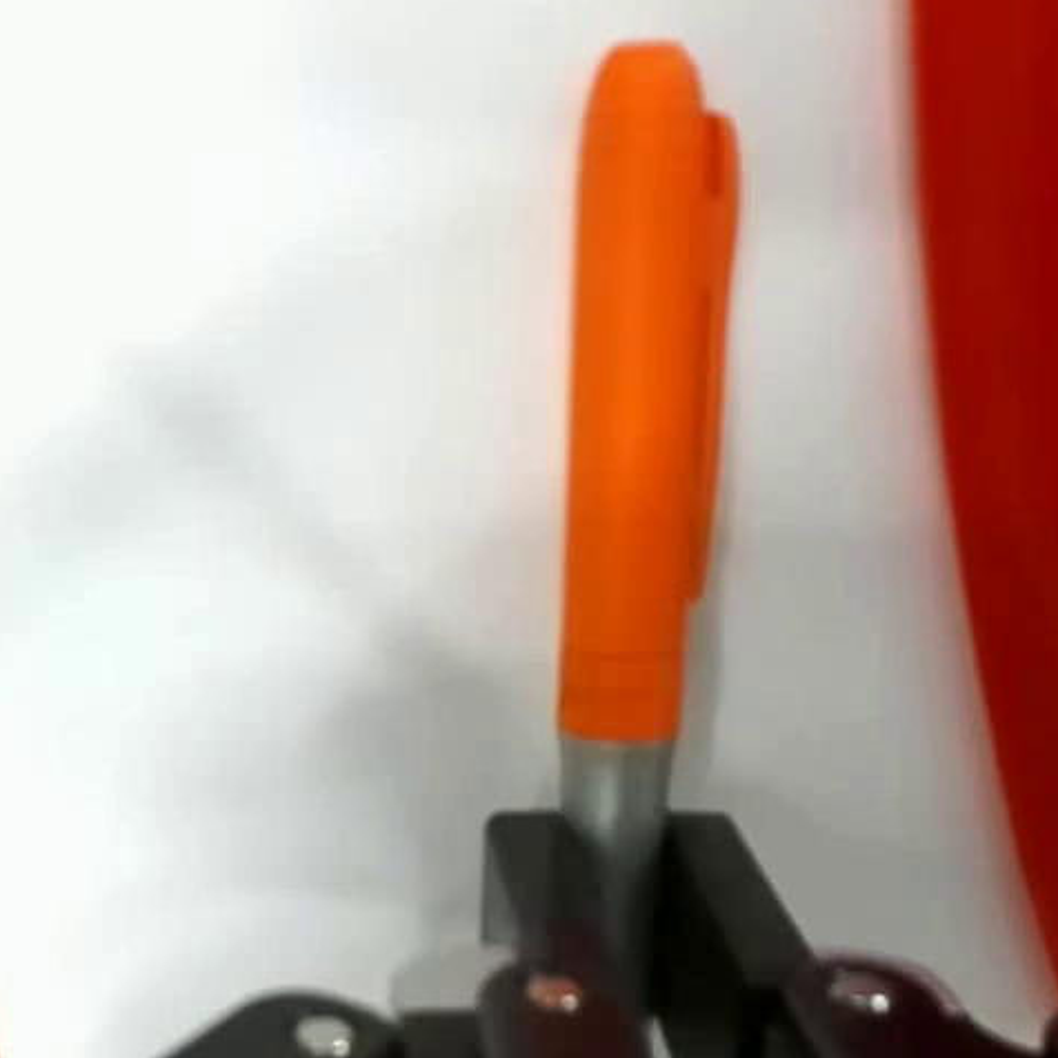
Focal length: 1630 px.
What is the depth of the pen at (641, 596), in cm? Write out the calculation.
True size ≈ 8.6 cm
Opposite edges: (629, 945), (661, 43)
Size in pixels = √((661 - 629)² + (945 - 43)²) = 903 px
Depth = focal length × true size / size in pixels = 1630 × 8.6 / 903 = 15.5 cm
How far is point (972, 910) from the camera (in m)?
0.198
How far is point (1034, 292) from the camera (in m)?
0.162
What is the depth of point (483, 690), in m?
0.187
